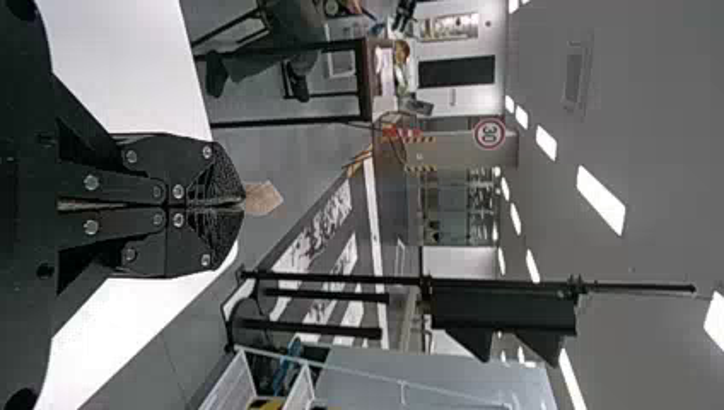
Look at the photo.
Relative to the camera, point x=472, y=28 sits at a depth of 7.9 meters.
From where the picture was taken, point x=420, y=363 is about 2.5 meters away.
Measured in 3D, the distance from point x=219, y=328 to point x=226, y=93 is 1.4 meters.
